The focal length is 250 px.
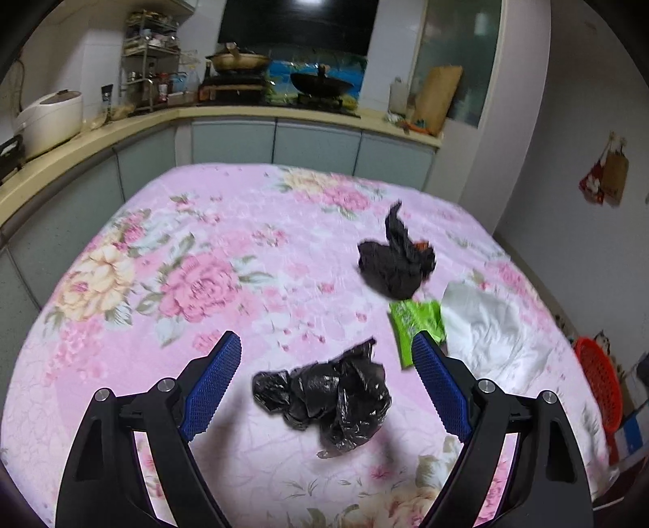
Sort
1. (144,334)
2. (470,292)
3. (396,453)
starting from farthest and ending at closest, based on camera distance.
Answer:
(470,292) > (144,334) > (396,453)

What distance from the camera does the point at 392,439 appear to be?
0.435ft

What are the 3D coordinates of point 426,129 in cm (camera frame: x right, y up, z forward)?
(49.6, 67.6, 99.9)

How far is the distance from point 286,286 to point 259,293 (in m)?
0.026

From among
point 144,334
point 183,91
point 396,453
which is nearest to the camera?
point 396,453

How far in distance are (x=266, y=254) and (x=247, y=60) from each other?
1.107 metres

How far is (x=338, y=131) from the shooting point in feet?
3.024

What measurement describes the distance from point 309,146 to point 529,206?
201.8 cm

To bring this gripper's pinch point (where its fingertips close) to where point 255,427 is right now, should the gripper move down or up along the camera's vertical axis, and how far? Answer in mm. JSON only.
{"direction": "down", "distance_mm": 61}

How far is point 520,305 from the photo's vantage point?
25.1 cm

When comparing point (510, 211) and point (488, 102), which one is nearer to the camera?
point (488, 102)

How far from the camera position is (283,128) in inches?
34.86

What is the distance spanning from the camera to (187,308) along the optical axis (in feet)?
0.598

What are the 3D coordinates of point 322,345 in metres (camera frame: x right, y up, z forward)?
(-0.001, -0.057, 0.185)

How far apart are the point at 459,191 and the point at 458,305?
896mm

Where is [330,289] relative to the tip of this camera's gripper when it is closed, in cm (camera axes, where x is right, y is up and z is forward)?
(0.6, 1.6, 10.2)

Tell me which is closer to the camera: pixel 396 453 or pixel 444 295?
pixel 396 453

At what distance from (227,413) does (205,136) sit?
105.7cm

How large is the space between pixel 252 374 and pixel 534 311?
13.75 inches

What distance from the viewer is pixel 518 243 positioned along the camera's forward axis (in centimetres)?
180.6

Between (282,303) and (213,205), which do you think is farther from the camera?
(213,205)

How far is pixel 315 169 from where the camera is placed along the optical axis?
1.021 m

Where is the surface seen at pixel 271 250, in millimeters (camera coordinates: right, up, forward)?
(-55, 21, 260)

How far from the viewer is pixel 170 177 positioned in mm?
350

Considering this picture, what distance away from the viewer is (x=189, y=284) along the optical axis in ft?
0.663

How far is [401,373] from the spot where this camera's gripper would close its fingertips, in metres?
0.087

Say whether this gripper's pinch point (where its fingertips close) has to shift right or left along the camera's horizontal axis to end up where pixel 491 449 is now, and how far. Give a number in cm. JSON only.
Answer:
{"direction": "right", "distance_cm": 4.4}
